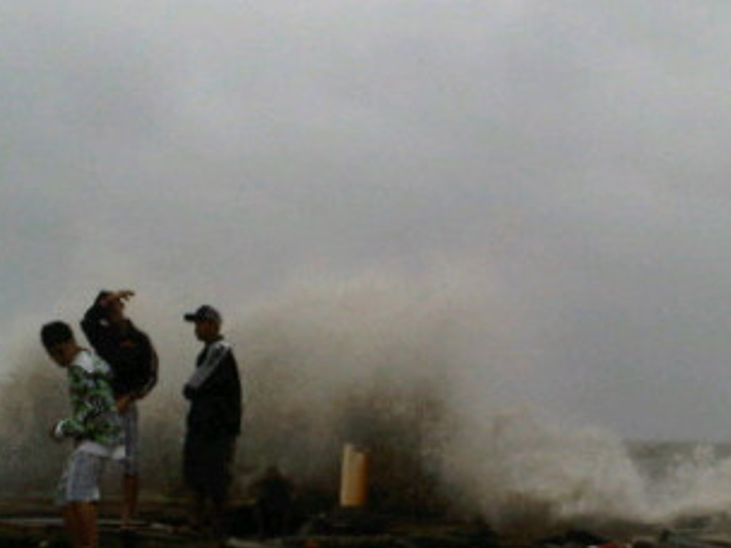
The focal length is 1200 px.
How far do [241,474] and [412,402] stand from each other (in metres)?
3.12

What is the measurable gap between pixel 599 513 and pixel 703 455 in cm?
650

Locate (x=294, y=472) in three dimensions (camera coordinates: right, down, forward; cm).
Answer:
(-119, 336, 2016)

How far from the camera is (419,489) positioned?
19200 mm

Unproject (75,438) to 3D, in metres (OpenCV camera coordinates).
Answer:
(-2.06, 1.18, 8.60)

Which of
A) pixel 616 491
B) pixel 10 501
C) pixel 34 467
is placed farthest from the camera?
pixel 34 467

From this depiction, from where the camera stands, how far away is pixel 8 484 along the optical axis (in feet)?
74.7

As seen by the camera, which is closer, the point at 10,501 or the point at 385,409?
the point at 10,501

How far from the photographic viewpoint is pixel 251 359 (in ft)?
71.8

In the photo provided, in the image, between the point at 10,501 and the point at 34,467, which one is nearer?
the point at 10,501

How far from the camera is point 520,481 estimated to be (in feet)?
63.5

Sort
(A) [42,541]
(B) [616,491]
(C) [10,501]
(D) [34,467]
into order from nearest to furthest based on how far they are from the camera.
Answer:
1. (A) [42,541]
2. (C) [10,501]
3. (B) [616,491]
4. (D) [34,467]

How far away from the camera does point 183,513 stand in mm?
13507

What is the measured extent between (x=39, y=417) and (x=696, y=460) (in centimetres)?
1373

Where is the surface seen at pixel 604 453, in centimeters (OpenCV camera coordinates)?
(413, 310, 2041)

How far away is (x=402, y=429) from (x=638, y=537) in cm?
637

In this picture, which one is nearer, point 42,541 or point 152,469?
point 42,541

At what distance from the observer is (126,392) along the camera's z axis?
9.88 m

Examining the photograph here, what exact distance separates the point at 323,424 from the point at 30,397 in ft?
27.6

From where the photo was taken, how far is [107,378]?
8686 mm

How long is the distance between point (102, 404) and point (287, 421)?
12.2 m

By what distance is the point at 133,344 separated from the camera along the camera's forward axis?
10.1 metres

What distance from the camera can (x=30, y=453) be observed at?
83.2 ft
